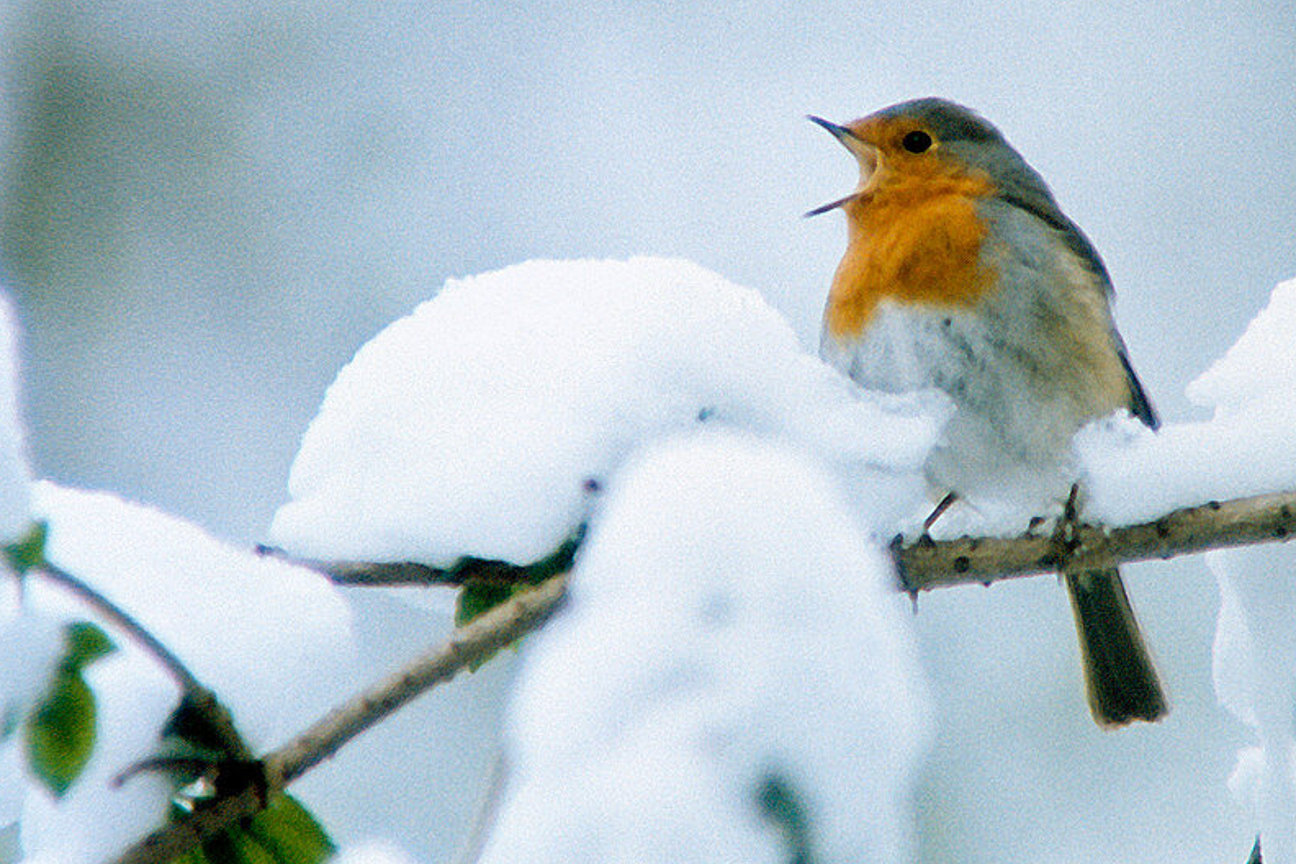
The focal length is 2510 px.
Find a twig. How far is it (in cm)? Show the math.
Location: (414, 570)
Opposite edges: (256, 549), (544, 576)
Size in pixels = sqrt((544 - 256)^2 + (576 - 549)^2) = 289 px
True size: about 6.7 cm
Distance from the camera = focal length * true size / size in pixels = 2510 * 6.7 / 289 = 58.2 cm
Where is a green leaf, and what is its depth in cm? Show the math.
Location: (67, 711)
Opposite edges: (49, 789), (89, 622)
Size in pixels = sqrt((89 - 49)^2 + (789 - 622)^2) = 172 px
True size: about 3.3 cm
Distance from the camera = focal length * true size / size in pixels = 2510 * 3.3 / 172 = 48.2 cm
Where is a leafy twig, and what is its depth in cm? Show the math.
Location: (157, 655)
Opposite edges: (41, 558), (251, 750)
Size in pixels = sqrt((251 - 41)^2 + (750 - 558)^2) = 285 px
True size: about 5.7 cm
Distance from the camera = focal length * true size / size in pixels = 2510 * 5.7 / 285 = 50.2 cm
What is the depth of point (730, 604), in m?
0.388
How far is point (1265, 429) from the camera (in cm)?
65.3
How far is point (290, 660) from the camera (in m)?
0.566
